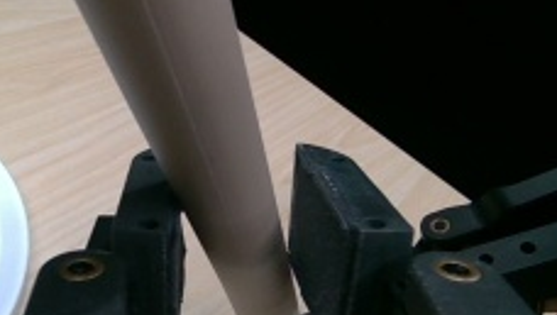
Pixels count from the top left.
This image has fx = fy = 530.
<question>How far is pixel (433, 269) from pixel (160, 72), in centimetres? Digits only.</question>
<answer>4.7</answer>
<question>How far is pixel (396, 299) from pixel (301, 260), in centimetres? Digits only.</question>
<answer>2.8</answer>
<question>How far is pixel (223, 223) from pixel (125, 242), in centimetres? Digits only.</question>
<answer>1.8</answer>
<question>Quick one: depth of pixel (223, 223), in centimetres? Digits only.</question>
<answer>9.0</answer>
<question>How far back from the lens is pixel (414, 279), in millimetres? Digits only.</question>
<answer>77</answer>
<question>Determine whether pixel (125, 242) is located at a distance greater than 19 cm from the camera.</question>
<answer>No.</answer>
